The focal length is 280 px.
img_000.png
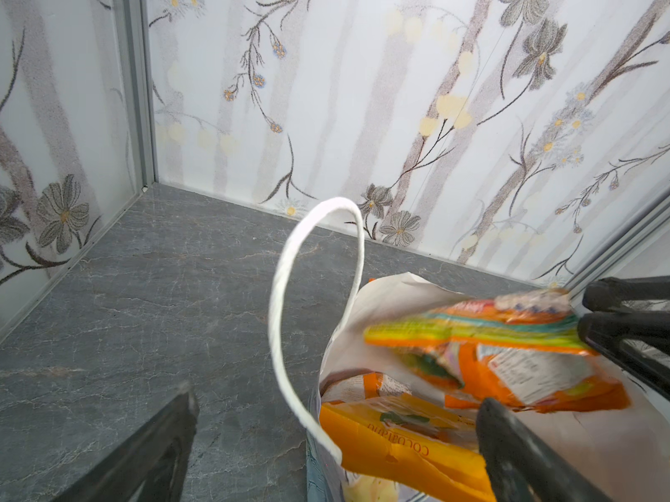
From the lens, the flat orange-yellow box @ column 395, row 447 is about 17.0 cm away.
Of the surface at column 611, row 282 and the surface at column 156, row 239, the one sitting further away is the surface at column 156, row 239.
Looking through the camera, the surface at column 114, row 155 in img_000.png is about 50.8 cm away.
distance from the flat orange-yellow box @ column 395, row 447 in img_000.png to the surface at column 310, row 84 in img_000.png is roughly 55.3 cm
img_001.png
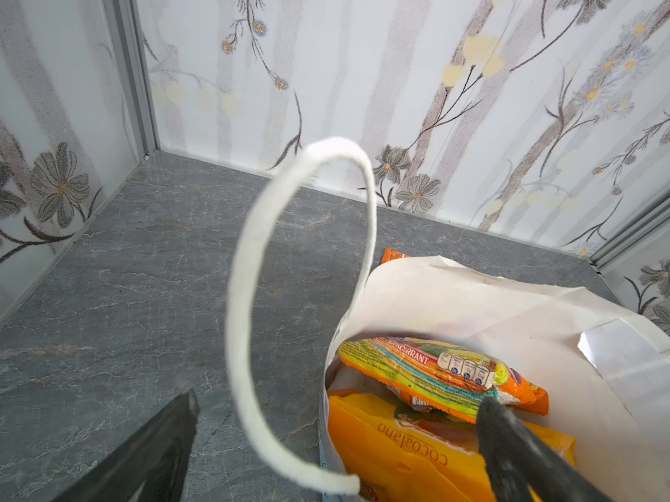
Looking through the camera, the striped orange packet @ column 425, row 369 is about 20.8 cm away.
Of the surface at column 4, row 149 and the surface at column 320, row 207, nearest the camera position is the surface at column 4, row 149.
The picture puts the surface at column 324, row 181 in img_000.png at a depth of 65.2 cm.
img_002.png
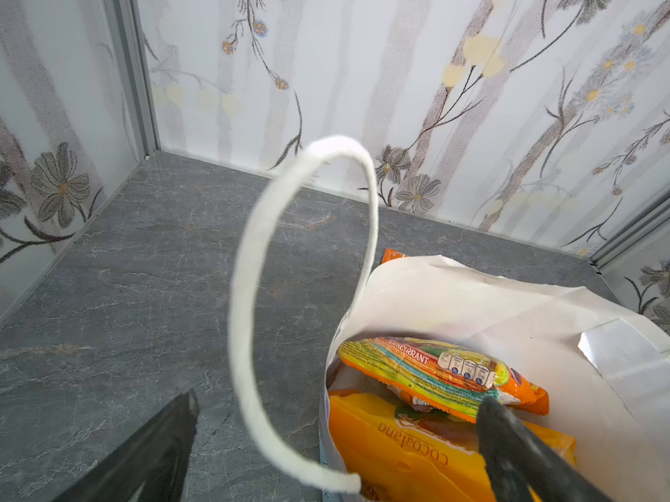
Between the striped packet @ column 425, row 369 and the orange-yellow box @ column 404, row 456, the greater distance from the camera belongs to the striped packet.
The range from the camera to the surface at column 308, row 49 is 48.6 cm.
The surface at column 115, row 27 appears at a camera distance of 43.0 cm.
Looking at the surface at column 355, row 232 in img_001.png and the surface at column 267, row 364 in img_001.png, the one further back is the surface at column 355, row 232 in img_001.png.
